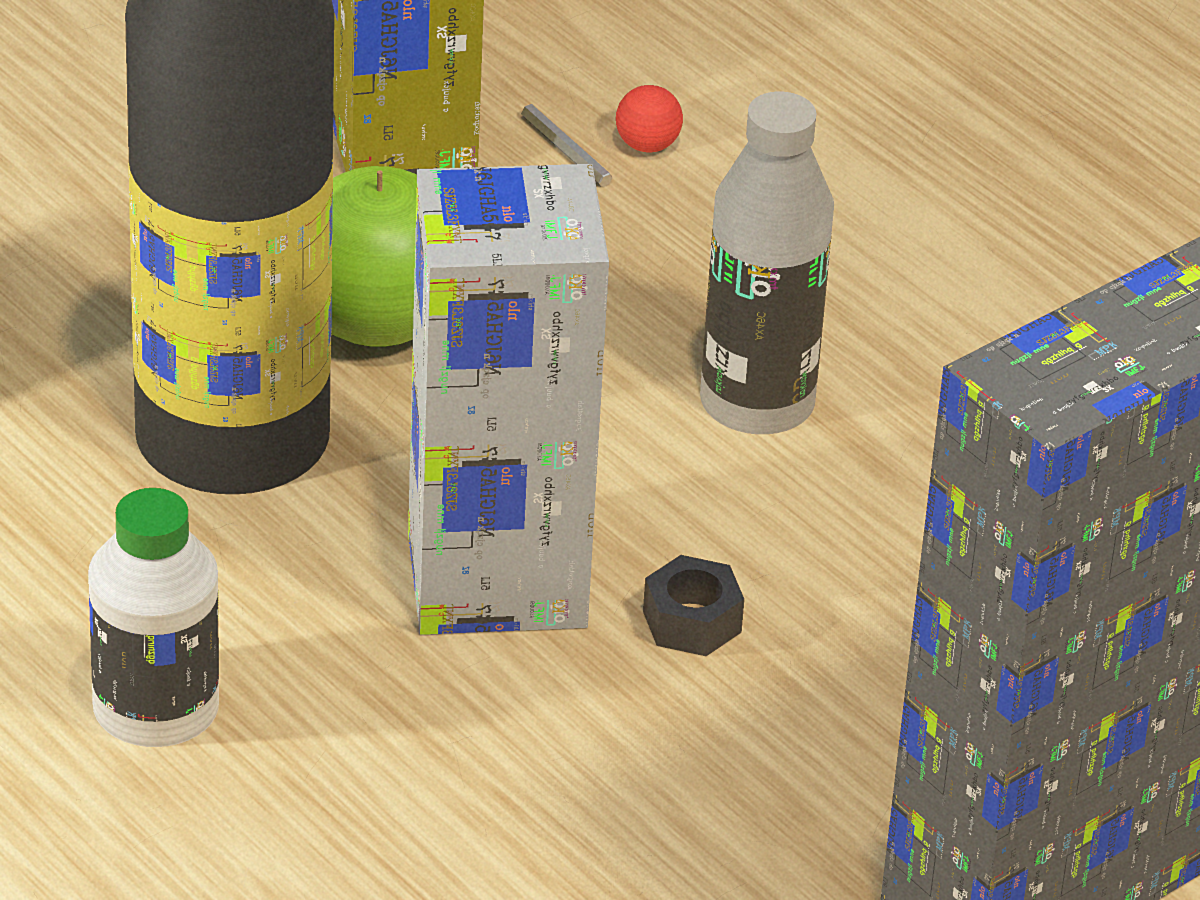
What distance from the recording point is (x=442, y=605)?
6.955 feet

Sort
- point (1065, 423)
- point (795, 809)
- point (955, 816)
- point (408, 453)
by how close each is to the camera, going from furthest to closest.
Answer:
point (408, 453) → point (795, 809) → point (955, 816) → point (1065, 423)

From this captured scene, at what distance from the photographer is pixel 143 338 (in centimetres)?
216.2

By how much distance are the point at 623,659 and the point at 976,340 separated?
0.278 meters

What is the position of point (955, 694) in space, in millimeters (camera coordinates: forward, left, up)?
(1897, -137, -94)

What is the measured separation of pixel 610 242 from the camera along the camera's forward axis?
2.341m

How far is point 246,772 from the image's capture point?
2.063m

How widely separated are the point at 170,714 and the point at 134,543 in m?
0.087

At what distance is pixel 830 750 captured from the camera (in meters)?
2.089

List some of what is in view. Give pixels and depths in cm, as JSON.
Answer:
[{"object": "nut", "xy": [693, 589], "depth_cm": 214.8}, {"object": "bottle", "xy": [768, 274], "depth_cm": 217.9}]

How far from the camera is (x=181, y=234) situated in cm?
210.2

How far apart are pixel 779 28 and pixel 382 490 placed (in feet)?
1.330

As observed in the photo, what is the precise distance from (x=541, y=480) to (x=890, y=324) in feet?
0.939

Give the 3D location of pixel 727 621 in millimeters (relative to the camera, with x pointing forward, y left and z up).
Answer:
(2126, -55, -74)

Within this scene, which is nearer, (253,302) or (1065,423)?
(1065,423)

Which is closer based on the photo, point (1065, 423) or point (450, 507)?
point (1065, 423)

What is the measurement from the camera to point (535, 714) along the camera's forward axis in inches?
82.56

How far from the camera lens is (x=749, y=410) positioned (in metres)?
2.232
